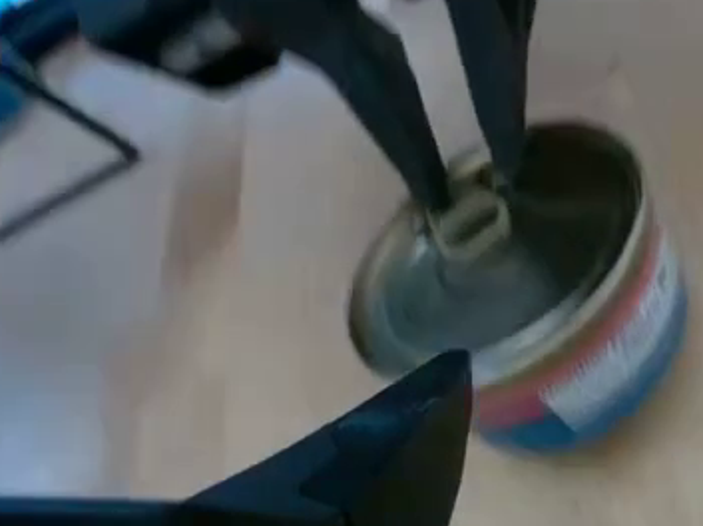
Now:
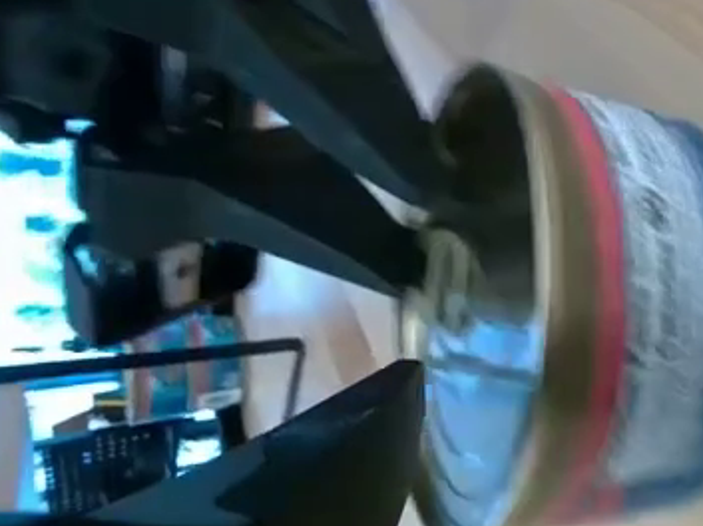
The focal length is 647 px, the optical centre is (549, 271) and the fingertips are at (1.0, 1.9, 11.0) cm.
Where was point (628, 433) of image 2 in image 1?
[577, 379]
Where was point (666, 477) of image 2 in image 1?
[567, 421]
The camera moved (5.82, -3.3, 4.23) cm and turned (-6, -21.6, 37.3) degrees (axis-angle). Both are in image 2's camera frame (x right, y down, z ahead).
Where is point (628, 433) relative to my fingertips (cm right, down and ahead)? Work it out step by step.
Match in image 1: (577, 379)
Lens distortion: small
With the camera's turn undone = (577, 379) rotated by (6, 21.6, -37.3) degrees = (865, 197)
Parallax in x = 865 - 628 = 237 px
Pixels from centre = 865 - 549 = 316 px
Depth = (focal length * move right - pixels from centre * move ahead) / parallax = (647 * 5.82 - 316 * 4.23) / 237 = (3765.54 - 1336.68) / 237 = 2428.86 / 237 = 10.2 cm
Right of the camera = (x - centre x) * depth / focal length = (628 - 549) * 10.2 / 647 = 1.2 cm
Down from the camera = (y - centre y) * depth / focal length = (433 - 271) * 10.2 / 647 = 2.6 cm
Offset = (right, down, depth) - fingertips = (1.2, 2.6, 10.2) - (1.0, 1.9, 11.0) = (0.2, 0.7, -0.8) cm
If I closed now, would that point be between the fingertips? yes
